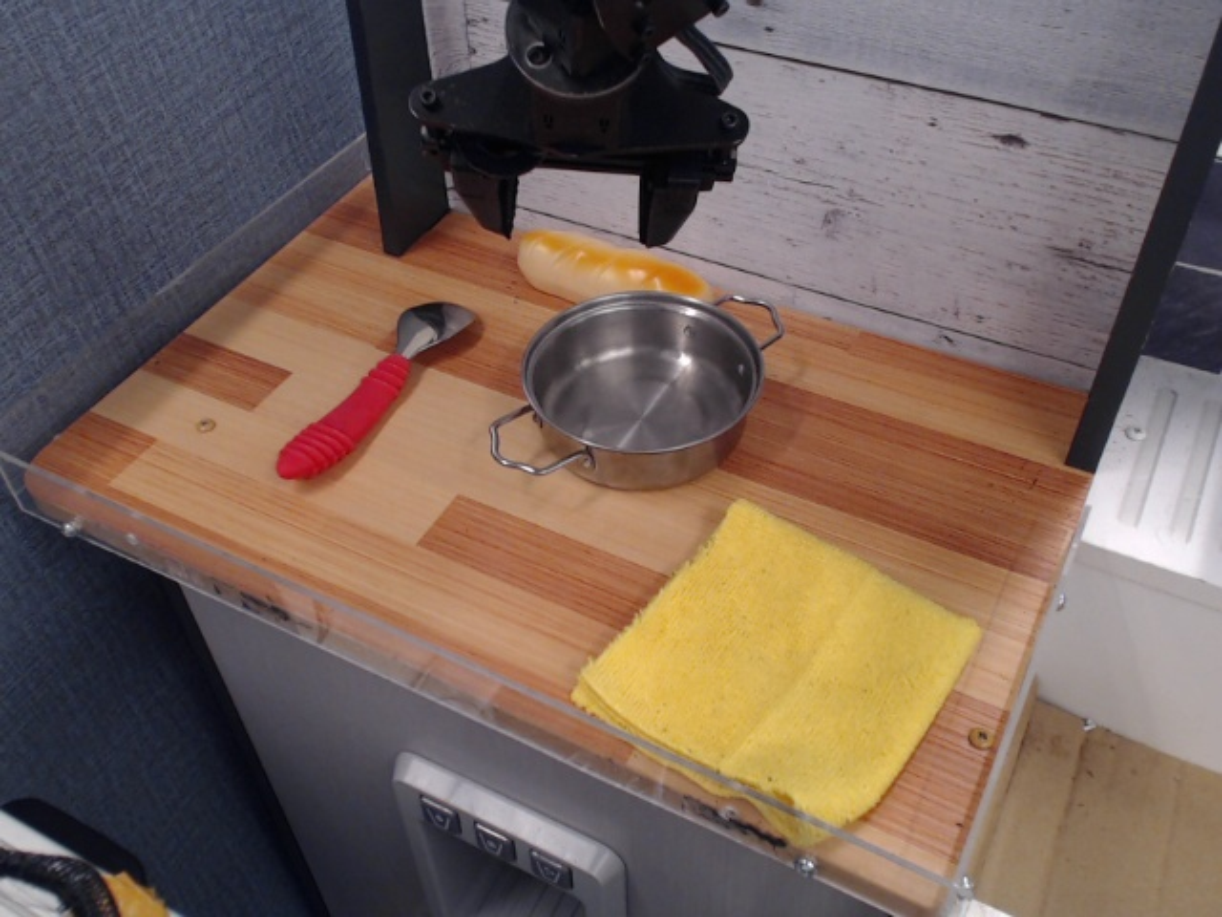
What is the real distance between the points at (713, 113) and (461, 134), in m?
0.079
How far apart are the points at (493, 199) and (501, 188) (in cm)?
0.7
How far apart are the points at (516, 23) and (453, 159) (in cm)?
6.4
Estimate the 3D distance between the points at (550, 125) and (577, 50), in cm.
4.8
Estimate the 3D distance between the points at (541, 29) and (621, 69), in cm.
2.3
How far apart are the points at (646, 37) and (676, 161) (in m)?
0.078
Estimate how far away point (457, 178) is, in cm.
37.2
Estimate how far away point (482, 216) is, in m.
0.398
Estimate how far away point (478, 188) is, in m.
0.376
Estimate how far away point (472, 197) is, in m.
0.383
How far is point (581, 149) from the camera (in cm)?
35.2
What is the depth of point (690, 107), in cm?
35.7
